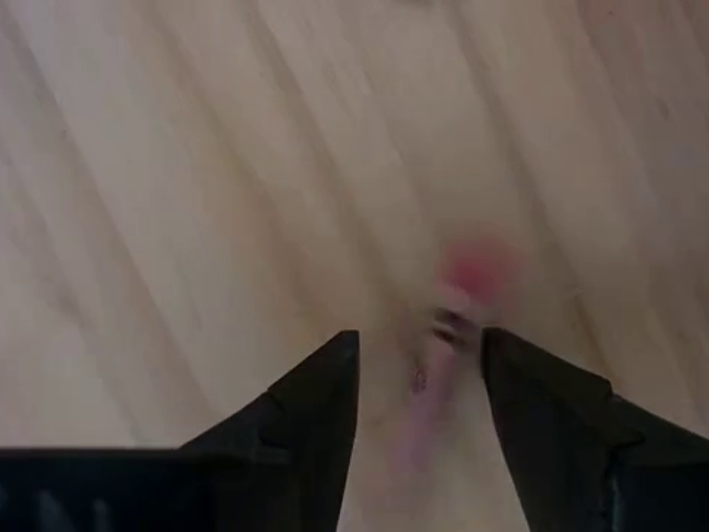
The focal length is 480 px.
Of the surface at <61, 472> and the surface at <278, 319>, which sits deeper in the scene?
surface at <278, 319>
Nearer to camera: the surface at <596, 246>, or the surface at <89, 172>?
surface at <596, 246>
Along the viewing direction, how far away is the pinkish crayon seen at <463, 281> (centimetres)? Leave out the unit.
9.9
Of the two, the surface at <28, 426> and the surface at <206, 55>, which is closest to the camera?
surface at <206, 55>
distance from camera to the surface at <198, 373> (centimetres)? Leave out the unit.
11.6
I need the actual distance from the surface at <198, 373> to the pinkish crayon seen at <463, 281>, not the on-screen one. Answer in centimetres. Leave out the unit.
6.6
